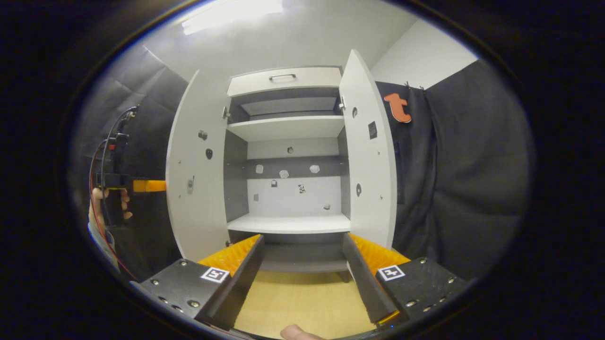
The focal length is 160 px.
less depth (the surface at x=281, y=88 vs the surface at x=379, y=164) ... the surface at x=379, y=164
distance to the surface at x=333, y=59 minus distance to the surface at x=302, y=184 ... 22.4 inches
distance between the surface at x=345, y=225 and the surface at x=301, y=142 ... 20.8 inches
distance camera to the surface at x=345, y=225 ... 21.8 inches
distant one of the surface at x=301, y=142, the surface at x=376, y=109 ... the surface at x=301, y=142
